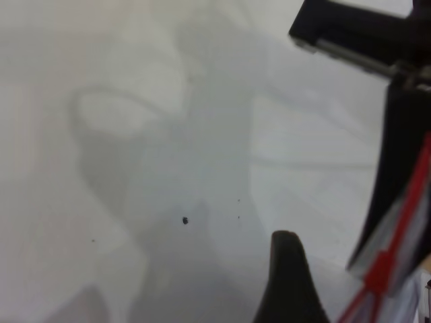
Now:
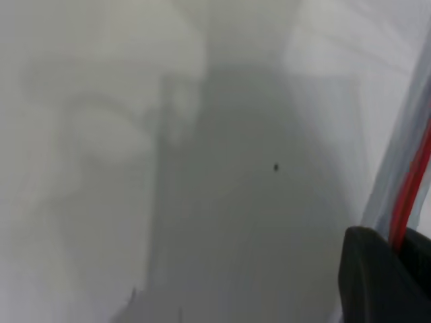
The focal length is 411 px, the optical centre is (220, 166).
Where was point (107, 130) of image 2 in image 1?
out of view
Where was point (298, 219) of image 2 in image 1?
[195, 303]
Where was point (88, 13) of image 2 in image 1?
out of view
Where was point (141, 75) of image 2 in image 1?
out of view
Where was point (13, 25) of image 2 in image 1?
out of view
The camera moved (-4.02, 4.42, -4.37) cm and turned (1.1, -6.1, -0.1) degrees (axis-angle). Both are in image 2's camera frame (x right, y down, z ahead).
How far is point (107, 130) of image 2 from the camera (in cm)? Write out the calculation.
Match in image 1: out of view, so can't triangulate
Estimated depth ≈ 22.3 cm
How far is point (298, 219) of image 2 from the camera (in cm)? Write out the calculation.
Match in image 1: (195, 303)
Lens distortion: small
Corrected for the turn = (195, 303) rotated by (-1.1, 6.1, 0.1) degrees = (239, 312)
Disparity in y = 312 − 219 = 93 px
Pixels from centre = 312 − 166 = 146 px
Depth = (focal length × move down − pixels from centre × move ahead) ÷ disparity = (411 × 4.42 − 146 × (-4.37)) ÷ 93 = (1816.62 − (-638.02)) ÷ 93 = 2454.64 ÷ 93 = 26.4 cm
